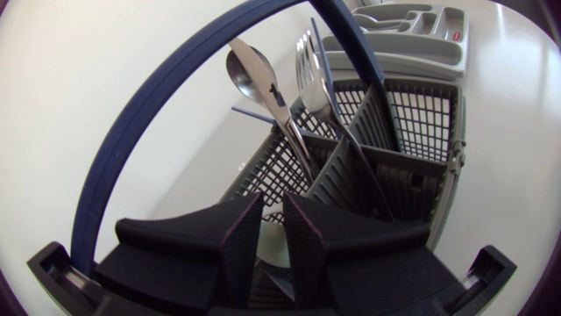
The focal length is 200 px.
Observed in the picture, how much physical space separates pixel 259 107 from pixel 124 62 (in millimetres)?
445

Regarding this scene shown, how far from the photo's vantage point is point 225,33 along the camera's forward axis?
0.062 metres

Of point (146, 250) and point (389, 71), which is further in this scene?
point (389, 71)

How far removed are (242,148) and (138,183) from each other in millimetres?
394

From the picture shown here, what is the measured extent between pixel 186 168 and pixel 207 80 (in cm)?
29.4

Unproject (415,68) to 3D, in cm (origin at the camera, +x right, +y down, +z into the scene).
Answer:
(22.7, -11.8, 24.0)

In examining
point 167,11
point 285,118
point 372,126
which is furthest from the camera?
point 167,11

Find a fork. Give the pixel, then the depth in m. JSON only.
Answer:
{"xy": [306, 61], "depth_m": 0.116}

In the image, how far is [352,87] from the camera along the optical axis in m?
0.155

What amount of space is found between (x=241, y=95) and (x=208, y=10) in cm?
32.9

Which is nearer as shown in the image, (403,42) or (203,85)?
(403,42)

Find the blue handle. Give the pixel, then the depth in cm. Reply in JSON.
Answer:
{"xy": [131, 140], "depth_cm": 5.2}

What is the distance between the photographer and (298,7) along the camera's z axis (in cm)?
70.8

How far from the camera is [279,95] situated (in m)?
0.166

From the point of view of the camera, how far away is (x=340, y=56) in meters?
0.357

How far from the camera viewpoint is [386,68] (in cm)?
29.9

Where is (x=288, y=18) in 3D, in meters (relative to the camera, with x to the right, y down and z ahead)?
(0.068, -0.508, 0.698)

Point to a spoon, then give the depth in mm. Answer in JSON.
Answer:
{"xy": [244, 83], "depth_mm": 177}

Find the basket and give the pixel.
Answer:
(412,132)

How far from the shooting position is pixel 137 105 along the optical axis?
51mm

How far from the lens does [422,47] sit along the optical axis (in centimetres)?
25.3
